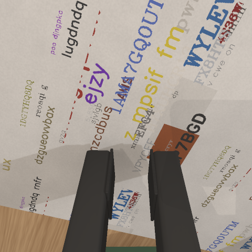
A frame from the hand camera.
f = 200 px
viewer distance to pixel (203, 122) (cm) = 9.7
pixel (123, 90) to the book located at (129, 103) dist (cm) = 0.6
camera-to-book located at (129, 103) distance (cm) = 9.1
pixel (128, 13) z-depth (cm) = 7.5
